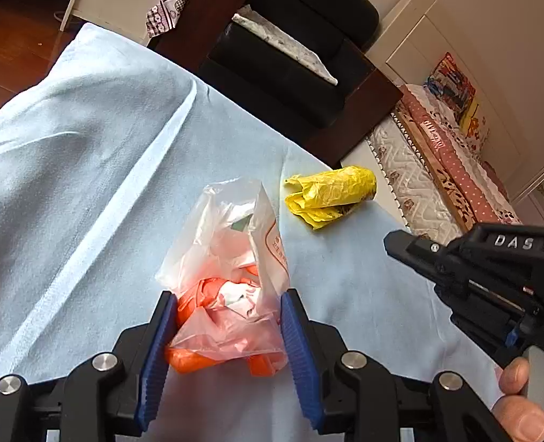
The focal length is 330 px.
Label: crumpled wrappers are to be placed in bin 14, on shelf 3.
Compute the depth of pixel 163,300 in camera coordinates.
0.105m
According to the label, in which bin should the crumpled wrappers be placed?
Bin 14
Depth to pixel 268,265, please.
0.120m
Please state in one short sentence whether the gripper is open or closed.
The gripper is open.
Please identify which of the spot at 233,277 and pixel 462,61 is nearest the camera.
the spot at 233,277
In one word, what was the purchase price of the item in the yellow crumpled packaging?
Indeterminable
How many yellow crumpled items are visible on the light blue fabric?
One yellow item
Is pixel 306,330 nearer the camera than pixel 143,88, or is it the reverse?
pixel 306,330
